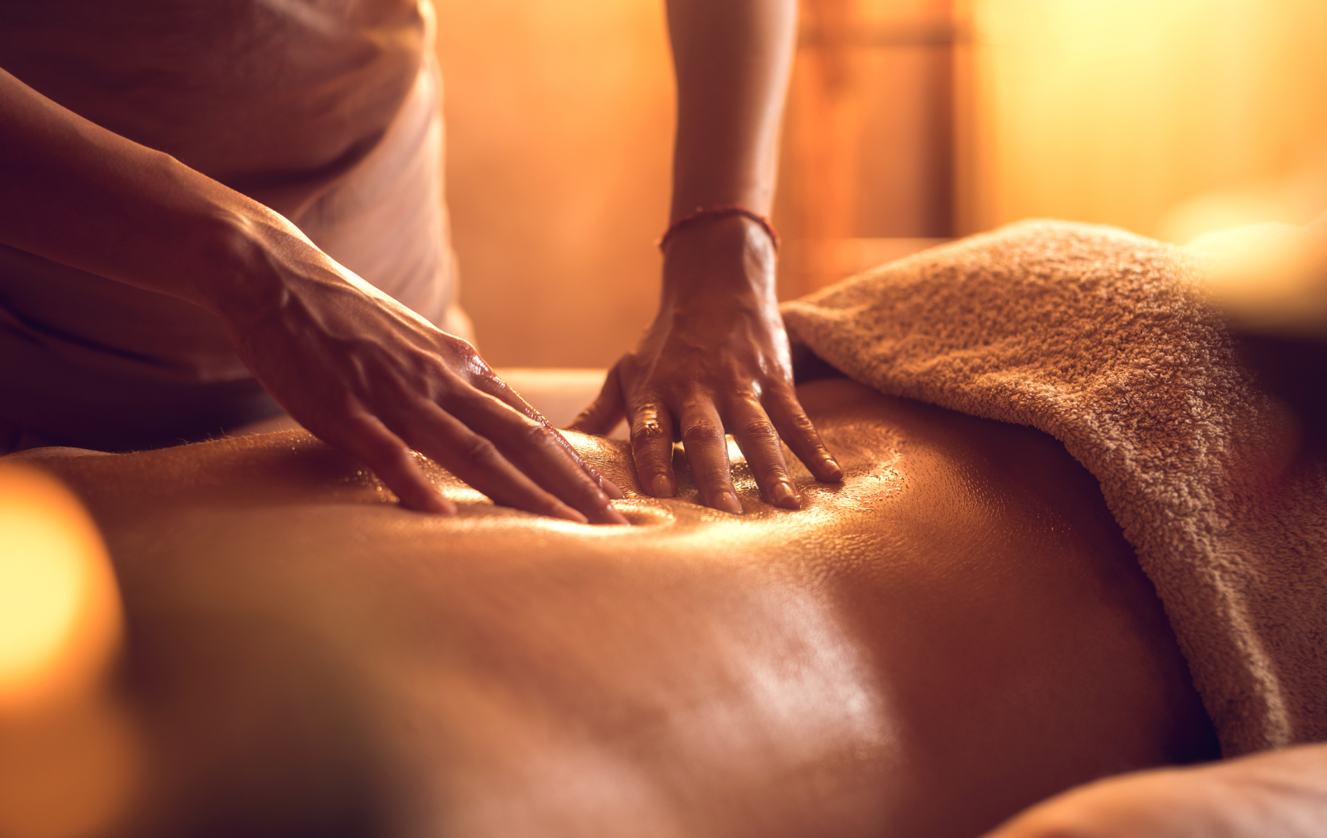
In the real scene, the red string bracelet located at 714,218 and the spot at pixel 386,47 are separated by 222 mm, point to point.
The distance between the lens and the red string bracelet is 687 mm.
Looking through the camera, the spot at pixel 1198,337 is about 493 mm away.
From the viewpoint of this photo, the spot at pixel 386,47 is 697 mm away.
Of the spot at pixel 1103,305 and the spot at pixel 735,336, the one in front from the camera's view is the spot at pixel 1103,305.
